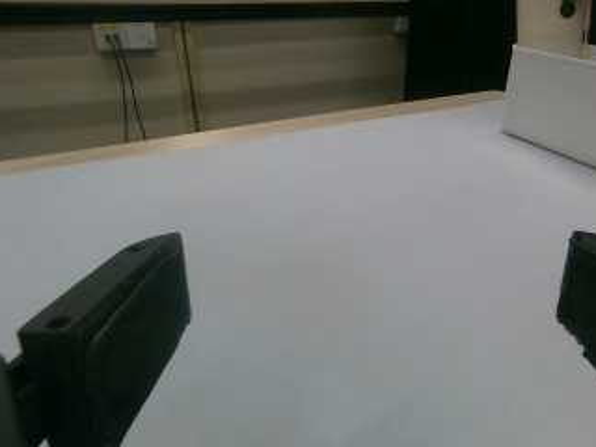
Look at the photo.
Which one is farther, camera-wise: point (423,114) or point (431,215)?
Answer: Point (423,114).
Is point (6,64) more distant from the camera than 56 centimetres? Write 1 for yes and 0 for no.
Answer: 1
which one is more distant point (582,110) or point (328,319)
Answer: Point (582,110).
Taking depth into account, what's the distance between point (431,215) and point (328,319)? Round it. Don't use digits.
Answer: Fourteen centimetres.
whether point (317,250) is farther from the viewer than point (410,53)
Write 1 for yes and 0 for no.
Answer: 0
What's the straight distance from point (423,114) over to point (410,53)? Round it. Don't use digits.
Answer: One hundred four centimetres.
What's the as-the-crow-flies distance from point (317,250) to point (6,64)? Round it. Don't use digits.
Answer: One hundred thirty-one centimetres.
